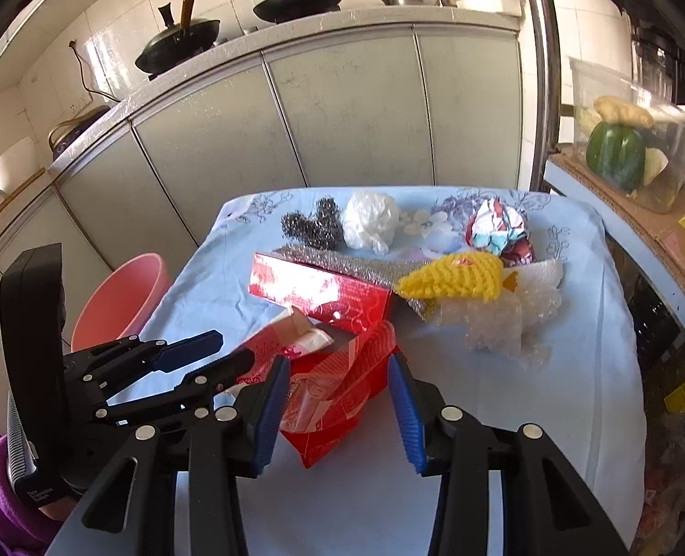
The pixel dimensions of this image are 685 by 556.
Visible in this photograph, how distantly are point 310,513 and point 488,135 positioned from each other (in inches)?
39.79

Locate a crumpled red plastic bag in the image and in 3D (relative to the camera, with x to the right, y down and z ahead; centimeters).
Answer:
(337, 388), at (-0.3, 6.4, 15.7)

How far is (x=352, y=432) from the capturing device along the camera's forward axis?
17.0 cm

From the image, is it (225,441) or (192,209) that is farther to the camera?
(192,209)

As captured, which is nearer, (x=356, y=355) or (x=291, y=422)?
(x=291, y=422)

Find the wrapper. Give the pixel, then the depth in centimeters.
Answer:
(292,339), 19.8 centimeters

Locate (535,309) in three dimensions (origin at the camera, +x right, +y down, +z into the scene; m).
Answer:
(0.140, 0.021, 0.170)

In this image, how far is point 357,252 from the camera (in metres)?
0.292

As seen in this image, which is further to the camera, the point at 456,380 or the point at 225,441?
the point at 456,380

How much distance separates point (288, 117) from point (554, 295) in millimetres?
702

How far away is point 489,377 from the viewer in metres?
0.173

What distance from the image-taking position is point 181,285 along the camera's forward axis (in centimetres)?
31.3

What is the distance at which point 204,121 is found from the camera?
0.588 m

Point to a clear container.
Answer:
(631, 136)

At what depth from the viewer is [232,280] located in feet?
1.007

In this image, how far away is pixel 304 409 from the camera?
0.147 meters

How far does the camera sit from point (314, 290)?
0.226m

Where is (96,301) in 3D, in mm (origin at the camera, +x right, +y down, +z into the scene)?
(-449, 38, 369)

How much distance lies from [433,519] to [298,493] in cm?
8.9

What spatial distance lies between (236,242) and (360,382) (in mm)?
274
